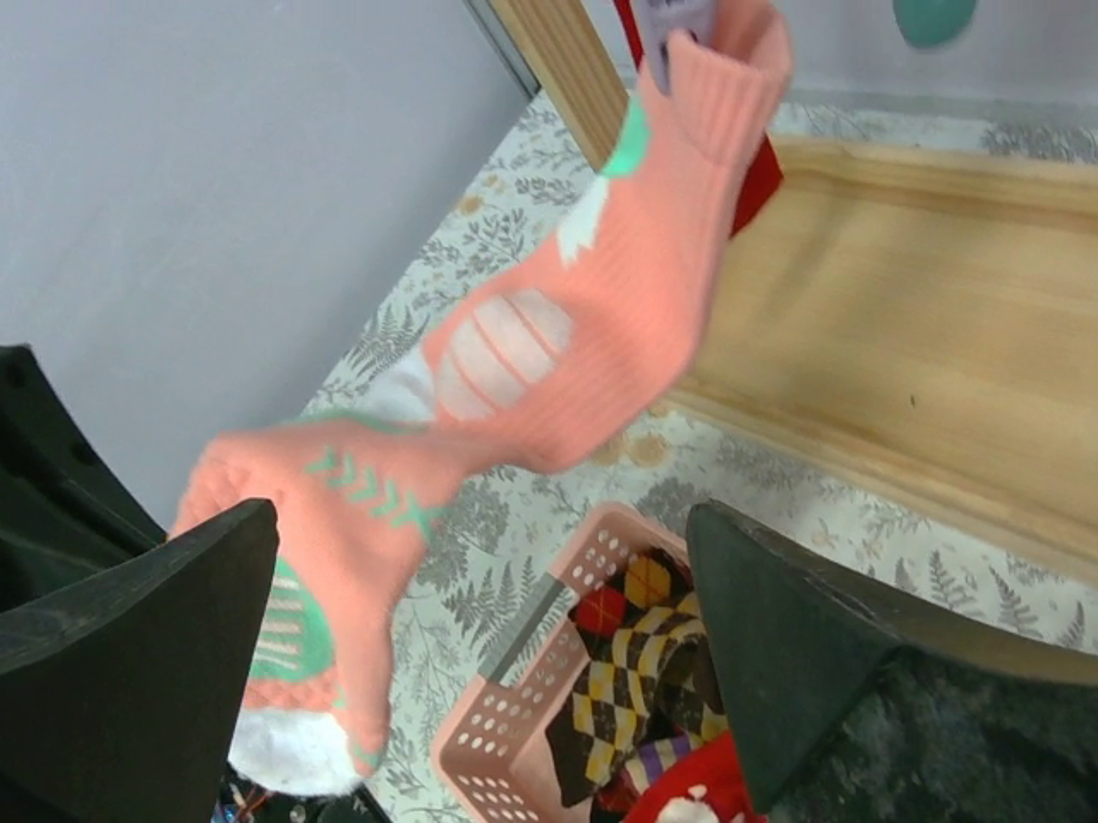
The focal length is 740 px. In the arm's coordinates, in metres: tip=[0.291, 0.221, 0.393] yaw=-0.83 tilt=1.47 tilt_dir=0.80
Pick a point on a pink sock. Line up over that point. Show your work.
Pink sock: pixel (561, 347)
Going straight down, the gripper lands at: (846, 761)
Gap right in the picture ≈ -0.016 m
Gap up in the picture ≈ 0.101 m
Picture right, in the arm's axes = (cos(yaw), sin(yaw)) = (cos(-0.83), sin(-0.83)) = (0.675, -0.738)
Picture up, in the arm's axes = (-sin(yaw), cos(yaw)) = (0.738, 0.675)
Move = gap right × picture right + gap up × picture up = -0.016 × (0.675, -0.738) + 0.101 × (0.738, 0.675) = (0.064, 0.080) m
Goal = tip + move = (0.291, 0.221) + (0.064, 0.080) = (0.355, 0.301) m
Distance to move = √(0.064² + 0.080²) = 0.102 m
Lined up before moving (within 0.02 m)? 0.102 ≥ 0.02, so no
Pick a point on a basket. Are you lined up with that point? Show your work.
Basket: pixel (491, 746)
Going straight down, the gripper lands at: (846, 761)
Gap right in the picture ≈ -0.218 m
Gap up in the picture ≈ 0.024 m
Picture right, in the arm's axes = (cos(yaw), sin(yaw)) = (cos(-0.83), sin(-0.83)) = (0.675, -0.738)
Picture up, in the arm's axes = (-sin(yaw), cos(yaw)) = (0.738, 0.675)
Move = gap right × picture right + gap up × picture up = -0.218 × (0.675, -0.738) + 0.024 × (0.738, 0.675) = (-0.129, 0.177) m
Goal = tip + move = (0.291, 0.221) + (-0.129, 0.177) = (0.162, 0.398) m
Distance to move = √((-0.129)² + 0.177²) = 0.219 m
Lined up (within 0.02 m)? 0.219 ≥ 0.02, so no
